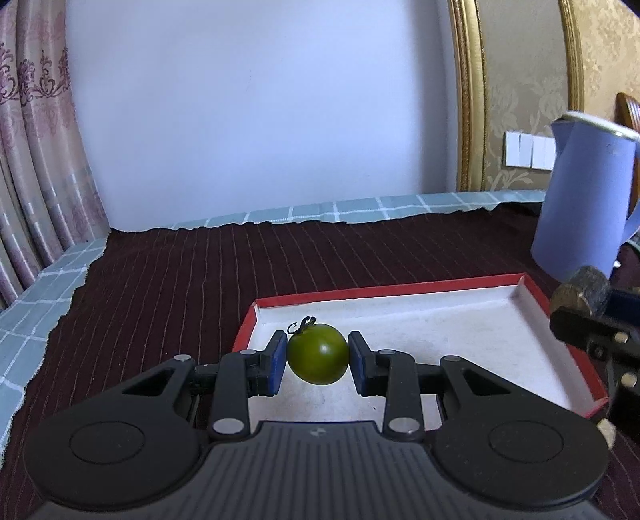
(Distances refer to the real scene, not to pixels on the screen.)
straight-line distance the spot at 360,289 to the spot at 360,234:
188 mm
the spot at 359,224 / the spot at 391,267 distance:
132 mm
viewer distance to the spot at 391,267:
393 mm
the spot at 359,224 vs the spot at 225,86 closest:
the spot at 359,224
the spot at 360,234 z distance from camera:
473 mm
